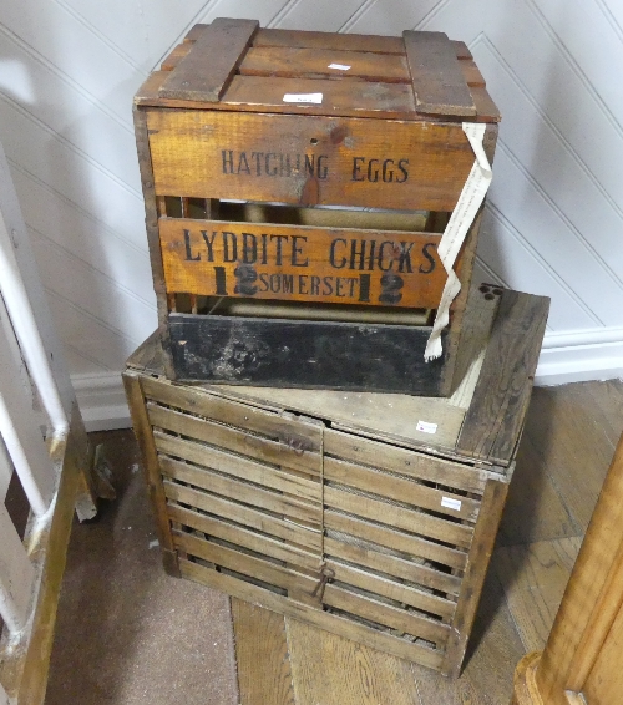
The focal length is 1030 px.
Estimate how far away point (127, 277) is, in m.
1.698
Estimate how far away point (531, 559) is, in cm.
160.6
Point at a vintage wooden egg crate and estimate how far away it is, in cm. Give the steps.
Position in the image: (345, 488)
Opposite edges: (155, 507), (510, 470)
Apparent span = √((510 − 155)² + (507 − 470)²) = 357 px
Real span ≈ 46.0 cm
Depth = focal length × real span ÷ apparent span = 1030 × 46.0 ÷ 357 = 132.7 cm
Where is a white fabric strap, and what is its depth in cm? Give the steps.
Position in the image: (459, 232)
Opposite edges: (429, 361), (484, 125)
Apparent span = √((484 − 429)² + (361 − 125)²) = 242 px
Real span ≈ 26.8 cm
Depth = focal length × real span ÷ apparent span = 1030 × 26.8 ÷ 242 = 114.1 cm
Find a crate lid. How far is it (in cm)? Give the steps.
Position in the image: (320, 75)
Opposite edges: (153, 72), (482, 82)
Apparent span = √((482 − 153)² + (82 − 72)²) = 329 px
Real span ≈ 37.1 cm
Depth = focal length × real span ÷ apparent span = 1030 × 37.1 ÷ 329 = 116.1 cm
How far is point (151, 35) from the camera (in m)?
1.455
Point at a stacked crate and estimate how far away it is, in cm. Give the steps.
Position in the image: (303, 199)
Opposite edges: (295, 383), (318, 35)
Apparent span = √((318 − 295)² + (383 − 35)²) = 349 px
Real span ≈ 39.9 cm
Depth = focal length × real span ÷ apparent span = 1030 × 39.9 ÷ 349 = 117.8 cm
